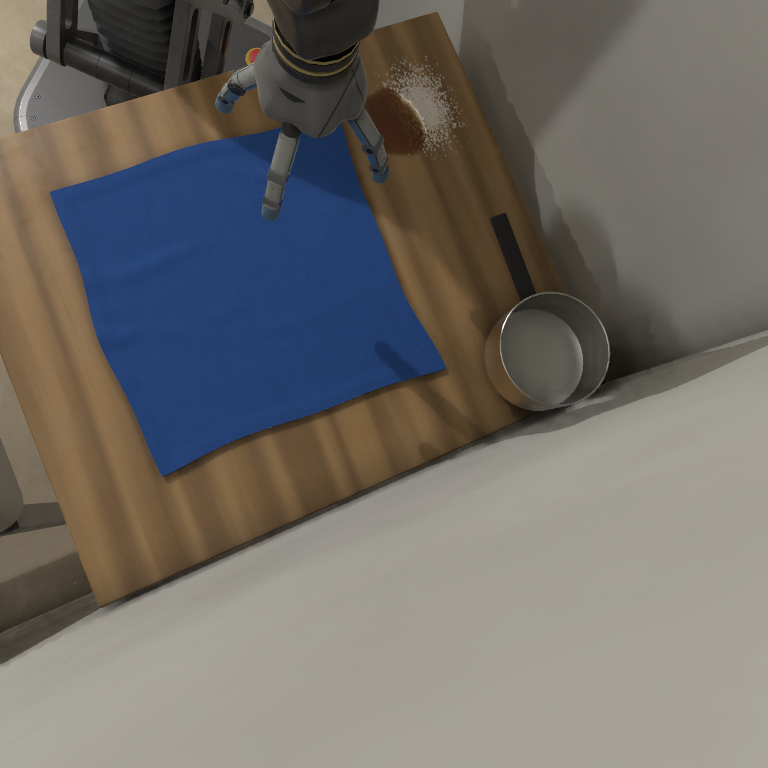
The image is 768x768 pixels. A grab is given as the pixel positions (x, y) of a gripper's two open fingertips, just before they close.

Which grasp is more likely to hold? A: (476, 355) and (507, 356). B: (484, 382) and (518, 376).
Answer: A

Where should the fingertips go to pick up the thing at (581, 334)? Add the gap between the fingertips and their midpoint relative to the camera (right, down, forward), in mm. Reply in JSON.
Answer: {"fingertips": [[479, 348], [504, 349]], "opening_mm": 28, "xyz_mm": [117, -38, 766]}

